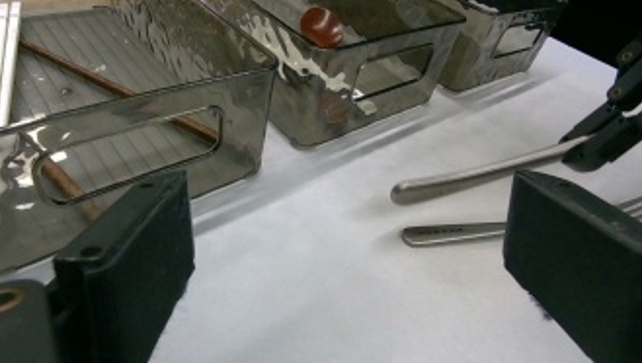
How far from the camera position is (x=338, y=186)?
27.2 centimetres

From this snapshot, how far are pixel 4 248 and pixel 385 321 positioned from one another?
0.565 feet

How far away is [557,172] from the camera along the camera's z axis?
32.9 centimetres

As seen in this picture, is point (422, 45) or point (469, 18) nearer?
point (422, 45)

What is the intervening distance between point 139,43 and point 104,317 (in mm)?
334

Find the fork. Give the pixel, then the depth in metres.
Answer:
(459,235), 0.257 metres

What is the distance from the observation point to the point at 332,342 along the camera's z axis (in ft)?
0.640

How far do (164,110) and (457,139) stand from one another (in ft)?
0.768

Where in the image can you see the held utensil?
(477,172)

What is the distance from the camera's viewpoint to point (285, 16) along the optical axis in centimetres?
44.5

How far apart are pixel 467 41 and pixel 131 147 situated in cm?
27.6

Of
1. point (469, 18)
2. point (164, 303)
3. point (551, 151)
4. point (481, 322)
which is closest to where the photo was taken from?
point (164, 303)

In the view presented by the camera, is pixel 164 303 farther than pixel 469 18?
No

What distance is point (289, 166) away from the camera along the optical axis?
0.905 ft

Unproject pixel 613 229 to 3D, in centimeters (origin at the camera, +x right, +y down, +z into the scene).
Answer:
(4.8, 0.8, 7.0)

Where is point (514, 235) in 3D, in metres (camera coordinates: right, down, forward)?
(0.042, 0.012, 0.093)

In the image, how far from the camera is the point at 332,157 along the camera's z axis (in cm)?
29.1

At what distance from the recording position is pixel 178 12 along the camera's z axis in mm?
281

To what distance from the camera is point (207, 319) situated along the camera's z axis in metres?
0.191
